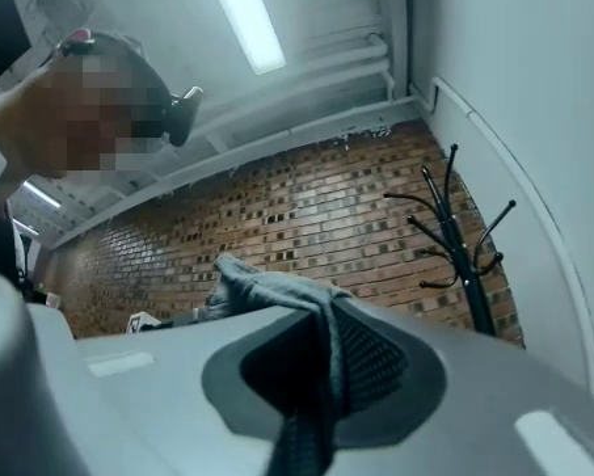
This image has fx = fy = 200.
Query: What's the depth to the coat rack at pixel x=456, y=241? Tell me briefly.
Result: 45.5 cm, roughly.
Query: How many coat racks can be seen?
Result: There is one coat rack.
Query: I'm wondering how far the spot at pixel x=373, y=158 is from the coat rack at pixel x=456, y=241. Tell me briefly.
Result: About 86.8 cm apart.
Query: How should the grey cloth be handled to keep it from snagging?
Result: Grip the cloth gently and lift it slowly, keeping loose folds clear of any edges.
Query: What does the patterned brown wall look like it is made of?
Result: Bricks
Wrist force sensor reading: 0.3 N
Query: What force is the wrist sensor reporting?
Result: 0.3 N
